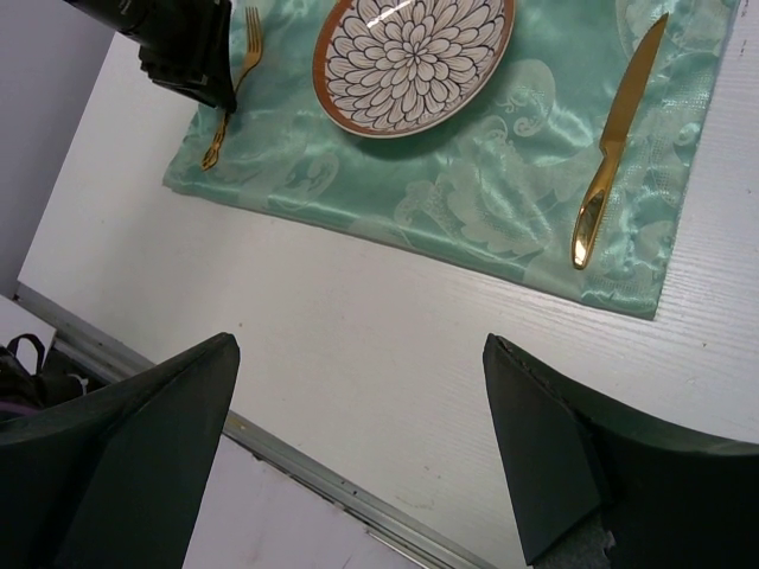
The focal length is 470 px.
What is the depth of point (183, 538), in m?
0.109
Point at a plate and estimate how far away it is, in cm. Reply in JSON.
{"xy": [399, 64], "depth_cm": 46.6}
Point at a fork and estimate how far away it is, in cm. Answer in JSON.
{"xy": [254, 32], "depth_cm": 57.2}
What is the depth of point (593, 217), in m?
0.363
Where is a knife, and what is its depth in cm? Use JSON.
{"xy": [629, 97], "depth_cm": 36.9}
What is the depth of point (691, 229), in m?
0.336
